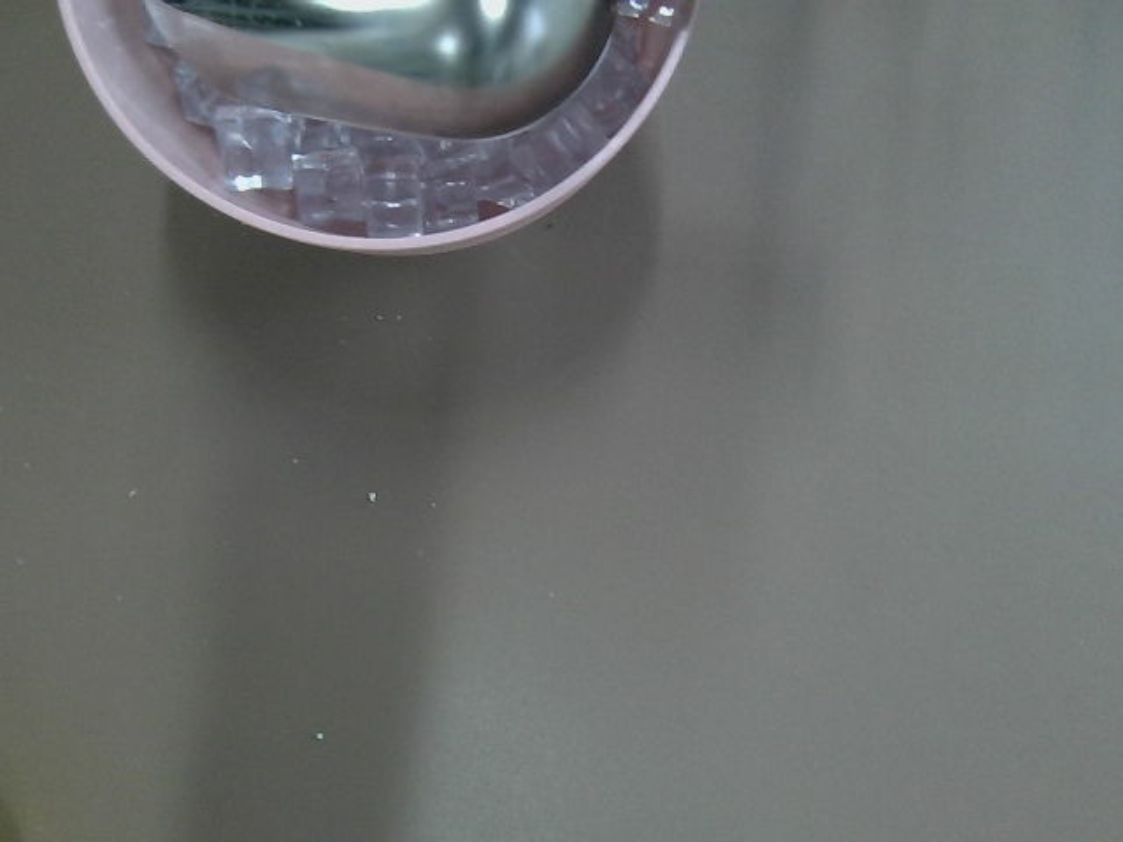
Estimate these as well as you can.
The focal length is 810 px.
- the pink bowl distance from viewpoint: 25.6 centimetres
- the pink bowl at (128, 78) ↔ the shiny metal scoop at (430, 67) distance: 10.0 centimetres
